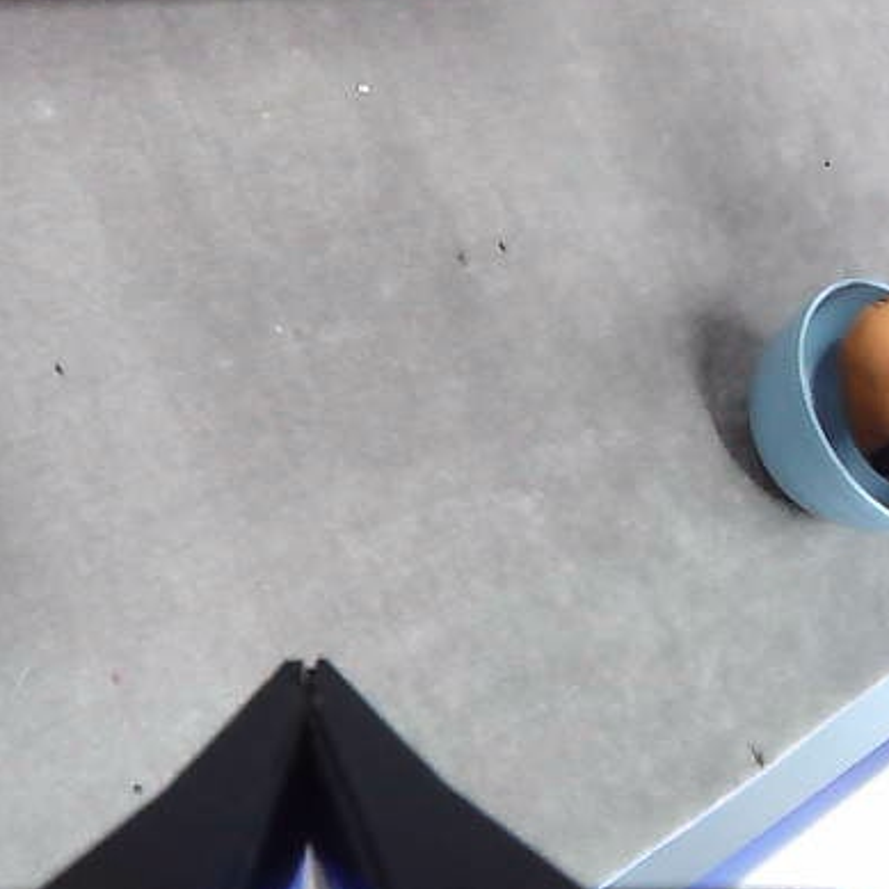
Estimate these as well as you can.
Along where the gripper points, the separation between its tips and the bowl located at [814, 460] is 12.5 inches.
To bring the tool in line with the bowl located at [814, 460], nudge it right.
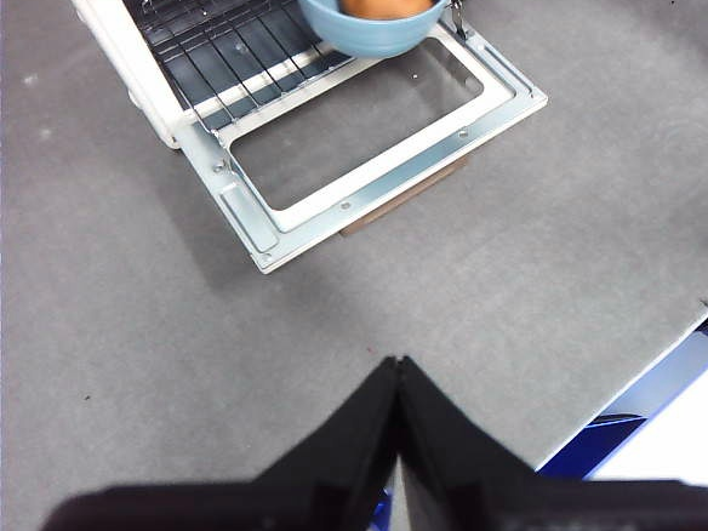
Along where the gripper points, the separation between its tips and the blue bowl located at [359, 38] is 14.1 inches.
To bring the tool in line with the blue bowl located at [359, 38], nudge it left.
